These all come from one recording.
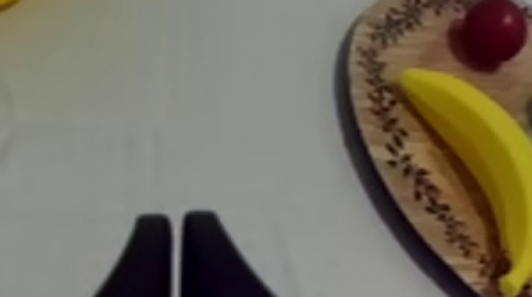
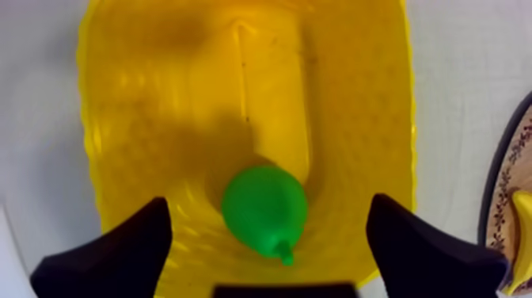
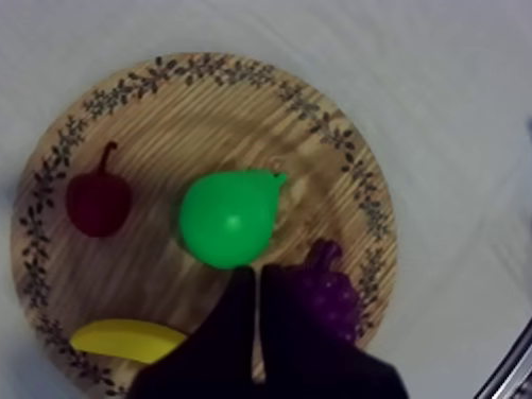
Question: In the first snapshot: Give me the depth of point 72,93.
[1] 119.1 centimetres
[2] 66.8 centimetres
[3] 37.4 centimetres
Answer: [3]

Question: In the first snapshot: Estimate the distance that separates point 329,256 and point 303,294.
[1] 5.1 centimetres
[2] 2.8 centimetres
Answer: [2]

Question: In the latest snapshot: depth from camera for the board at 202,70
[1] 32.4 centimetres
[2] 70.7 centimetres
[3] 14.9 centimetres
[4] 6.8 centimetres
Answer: [1]

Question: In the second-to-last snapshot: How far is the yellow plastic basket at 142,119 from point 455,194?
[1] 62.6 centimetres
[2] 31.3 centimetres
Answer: [2]

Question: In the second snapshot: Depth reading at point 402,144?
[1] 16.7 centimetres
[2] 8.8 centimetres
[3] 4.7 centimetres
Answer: [1]

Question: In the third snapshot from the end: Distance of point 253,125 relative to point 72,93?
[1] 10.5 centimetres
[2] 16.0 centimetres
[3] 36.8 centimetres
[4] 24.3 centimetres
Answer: [1]

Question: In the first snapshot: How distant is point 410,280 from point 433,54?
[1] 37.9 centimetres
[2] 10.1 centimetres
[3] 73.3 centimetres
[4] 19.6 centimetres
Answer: [4]

